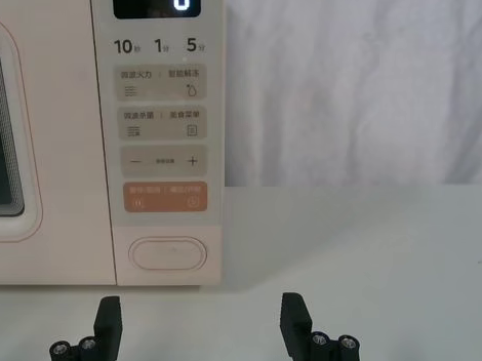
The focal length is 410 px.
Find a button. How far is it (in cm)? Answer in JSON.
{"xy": [169, 254], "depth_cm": 29.8}
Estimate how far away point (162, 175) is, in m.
0.276
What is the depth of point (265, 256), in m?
0.370
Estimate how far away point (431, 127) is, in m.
0.567
